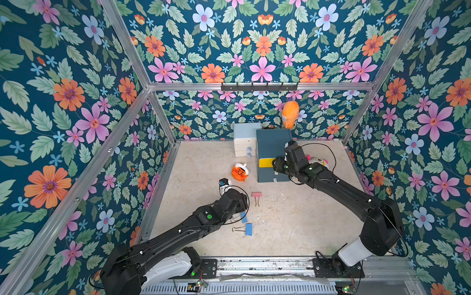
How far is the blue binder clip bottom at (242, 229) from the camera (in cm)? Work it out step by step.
Endpoints: (232, 229), (253, 229)
Actual span ≈ 10.0 cm
Apparent span = 253 - 232 = 21 px
Focal length ≈ 180 px
Distance from the camera = focal length * actual span / apparent span = 180 * 10.0 / 21 = 85.7 cm
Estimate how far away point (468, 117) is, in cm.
56.6
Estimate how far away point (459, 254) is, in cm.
59.2
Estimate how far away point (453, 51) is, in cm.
60.3
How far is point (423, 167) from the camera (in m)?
0.717
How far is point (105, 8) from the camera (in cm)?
68.8
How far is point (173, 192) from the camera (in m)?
0.991
